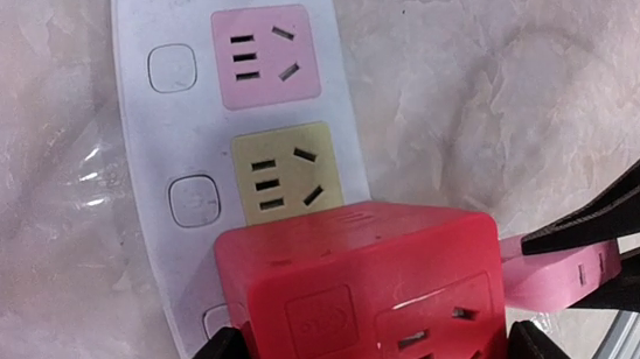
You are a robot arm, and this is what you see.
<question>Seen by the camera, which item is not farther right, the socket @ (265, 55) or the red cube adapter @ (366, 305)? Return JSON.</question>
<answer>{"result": "the socket"}</answer>
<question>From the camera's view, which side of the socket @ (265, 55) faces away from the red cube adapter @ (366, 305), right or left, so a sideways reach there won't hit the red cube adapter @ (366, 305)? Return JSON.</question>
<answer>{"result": "left"}</answer>
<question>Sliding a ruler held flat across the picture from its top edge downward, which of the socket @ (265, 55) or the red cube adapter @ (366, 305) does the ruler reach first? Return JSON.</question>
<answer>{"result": "the socket"}</answer>
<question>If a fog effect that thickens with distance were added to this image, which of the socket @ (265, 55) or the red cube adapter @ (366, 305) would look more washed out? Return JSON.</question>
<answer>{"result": "the socket"}</answer>
